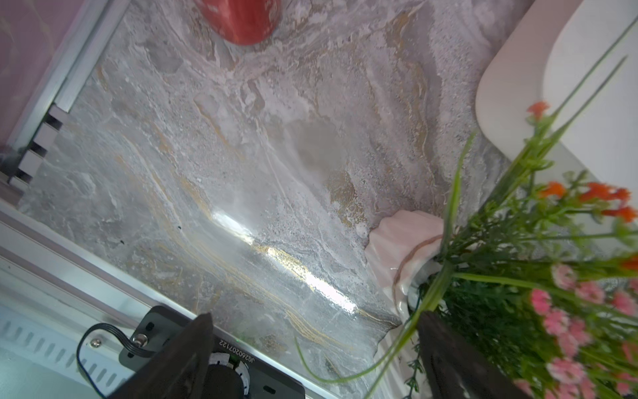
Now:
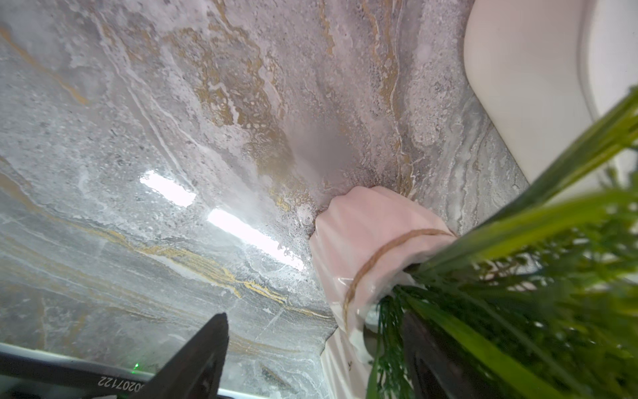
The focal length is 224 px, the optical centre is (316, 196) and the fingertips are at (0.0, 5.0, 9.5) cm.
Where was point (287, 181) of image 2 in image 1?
[349, 205]
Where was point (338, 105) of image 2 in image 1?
[384, 155]
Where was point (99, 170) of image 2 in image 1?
[244, 197]
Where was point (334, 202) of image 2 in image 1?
[383, 221]
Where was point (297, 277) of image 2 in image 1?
[355, 280]
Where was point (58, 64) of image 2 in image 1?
[236, 142]
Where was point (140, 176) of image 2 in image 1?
[264, 201]
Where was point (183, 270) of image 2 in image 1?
[279, 265]
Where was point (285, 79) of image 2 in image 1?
[350, 141]
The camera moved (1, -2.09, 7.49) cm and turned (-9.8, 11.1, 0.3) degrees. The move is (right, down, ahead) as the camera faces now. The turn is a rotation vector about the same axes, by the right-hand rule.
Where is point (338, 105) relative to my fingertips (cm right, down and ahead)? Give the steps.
In image 1: (384, 155)
Lens distortion: small, but non-square pixels can throw off triangulation
Depth by eye ≈ 15.2 cm
Right of the camera ≈ 1.5 cm
Down from the camera ≈ -5.7 cm
Offset = (right, down, depth) − fingertips = (1.5, -5.7, 15.2) − (0.0, 5.0, 9.5) = (1.5, -10.7, 5.7) cm
Between the fingers? no
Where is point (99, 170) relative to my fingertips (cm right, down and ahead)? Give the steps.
In image 1: (244, 197)
Lens distortion: small
Without the rotation = (244, 197) rotated by (9.8, -11.1, -0.3) degrees = (191, 157)
Disparity in x = 191 − 99 = 92 px
Pixels from centre = 191 − 316 = -125 px
Depth = (focal length × move right − pixels from centre × move ahead) / disparity = (224 × 1 − (-125) × 7.49) / 92 = (224 − (-936.25)) / 92 = 1160.25 / 92 = 12.6 cm
Right of the camera = (x − centre x) × depth / focal length = (99 − 316) × 12.6 / 224 = -12.2 cm
Down from the camera = (y − centre y) × depth / focal length = (170 − 196) × 12.6 / 224 = -1.5 cm
Offset = (right, down, depth) − fingertips = (-12.2, -1.5, 12.6) − (0.0, 5.0, 9.5) = (-12.2, -6.5, 3.1) cm
Between the fingers? no
